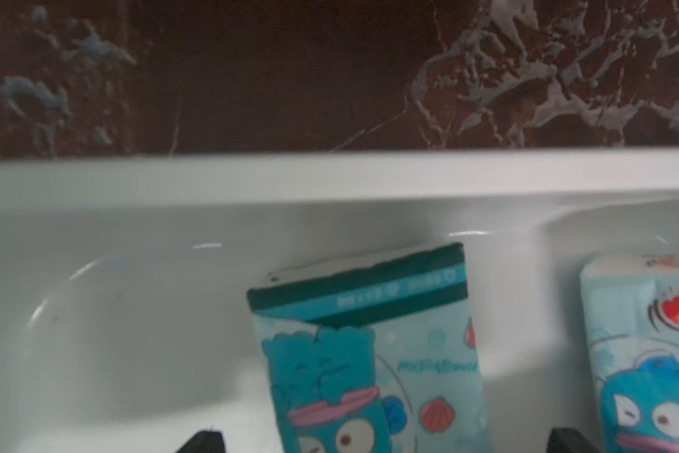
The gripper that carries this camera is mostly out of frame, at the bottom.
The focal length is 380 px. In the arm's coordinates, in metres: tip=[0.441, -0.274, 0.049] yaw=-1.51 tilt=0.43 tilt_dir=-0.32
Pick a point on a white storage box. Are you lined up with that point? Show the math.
White storage box: at (45, 333)
Spot straight below the gripper: (385, 445)
Gap right in the picture: about -0.090 m
Gap up in the picture: about 0.023 m
Picture right, in the arm's axes = (cos(yaw), sin(yaw)) = (cos(-1.51), sin(-1.51)) = (0.061, -0.998)
Picture up, in the arm's axes = (-sin(yaw), cos(yaw)) = (0.998, 0.061)
Move = gap right * picture right + gap up * picture up = -0.090 * (0.061, -0.998) + 0.023 * (0.998, 0.061) = (0.017, 0.091) m
New position = tip + move = (0.441, -0.274) + (0.017, 0.091) = (0.458, -0.183) m
Length of the move = sqrt(0.017^2 + 0.091^2) = 0.093 m
Lined up (within 0.02 m)? 0.093 >= 0.02, so no
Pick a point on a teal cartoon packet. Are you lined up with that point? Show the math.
Teal cartoon packet: at (364, 333)
Spot straight below the gripper: (385, 445)
Gap right in the picture: about -0.005 m
Gap up in the picture: about 0.028 m
Picture right, in the arm's axes = (cos(yaw), sin(yaw)) = (cos(-1.51), sin(-1.51)) = (0.061, -0.998)
Picture up, in the arm's axes = (-sin(yaw), cos(yaw)) = (0.998, 0.061)
Move = gap right * picture right + gap up * picture up = -0.005 * (0.061, -0.998) + 0.028 * (0.998, 0.061) = (0.028, 0.007) m
New position = tip + move = (0.441, -0.274) + (0.028, 0.007) = (0.469, -0.267) m
Length of the move = sqrt(0.028^2 + 0.007^2) = 0.029 m
Lined up (within 0.02 m)? 0.029 >= 0.02, so no
